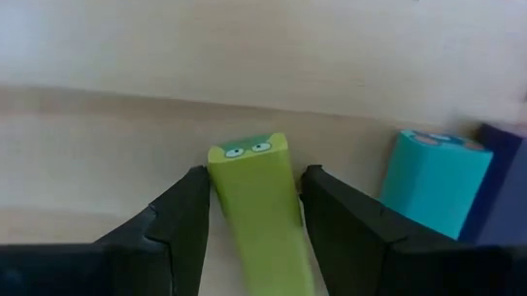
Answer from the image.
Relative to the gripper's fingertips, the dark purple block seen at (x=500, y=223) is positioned 7.5 cm to the right, 0.7 cm down and 1.6 cm back.
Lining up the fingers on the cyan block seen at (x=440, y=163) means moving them 5.2 cm to the right and 1.3 cm up.
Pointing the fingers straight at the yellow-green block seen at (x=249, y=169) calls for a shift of 0.3 cm to the left and 1.0 cm up.
